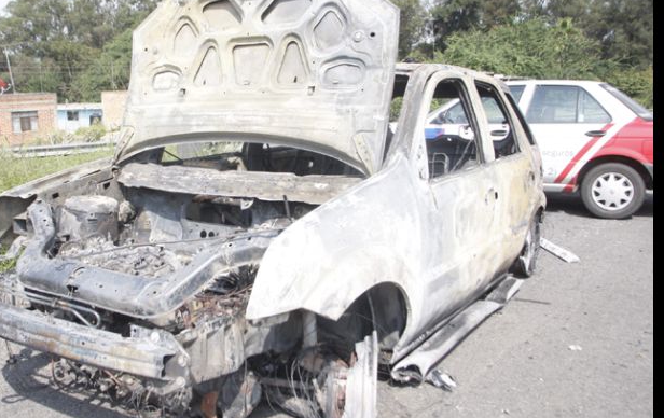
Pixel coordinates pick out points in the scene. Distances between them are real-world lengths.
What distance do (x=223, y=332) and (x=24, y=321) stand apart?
2.91 feet

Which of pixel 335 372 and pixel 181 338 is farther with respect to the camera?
pixel 335 372

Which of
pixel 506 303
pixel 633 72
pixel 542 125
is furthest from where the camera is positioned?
pixel 633 72

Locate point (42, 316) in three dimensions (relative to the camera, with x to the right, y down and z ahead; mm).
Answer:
(-1266, 470, 2550)

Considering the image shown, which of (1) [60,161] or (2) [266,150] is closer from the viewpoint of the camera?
(2) [266,150]

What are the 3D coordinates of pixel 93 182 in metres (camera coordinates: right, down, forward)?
(-1.58, -0.17, 3.85)

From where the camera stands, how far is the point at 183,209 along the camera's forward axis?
374 cm

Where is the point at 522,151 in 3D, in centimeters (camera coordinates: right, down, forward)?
(153, -47, 483)

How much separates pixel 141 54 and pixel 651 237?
5980 millimetres

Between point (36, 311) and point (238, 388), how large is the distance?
0.99m

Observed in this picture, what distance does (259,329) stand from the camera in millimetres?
2607

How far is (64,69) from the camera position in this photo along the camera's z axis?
5916 cm

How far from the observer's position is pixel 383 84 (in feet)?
10.8

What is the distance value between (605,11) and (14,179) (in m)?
53.0

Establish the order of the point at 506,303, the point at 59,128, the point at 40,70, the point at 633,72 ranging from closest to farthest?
the point at 506,303 < the point at 633,72 < the point at 59,128 < the point at 40,70

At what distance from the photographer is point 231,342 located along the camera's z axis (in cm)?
250

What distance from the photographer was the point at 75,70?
193ft

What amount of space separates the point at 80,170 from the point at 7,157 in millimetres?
4939

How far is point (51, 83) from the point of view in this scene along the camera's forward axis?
56933mm

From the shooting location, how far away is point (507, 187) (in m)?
4.23

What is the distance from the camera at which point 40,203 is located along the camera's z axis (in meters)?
3.44

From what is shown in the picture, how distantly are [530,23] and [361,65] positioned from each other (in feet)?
78.0

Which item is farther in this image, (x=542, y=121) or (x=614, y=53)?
(x=614, y=53)
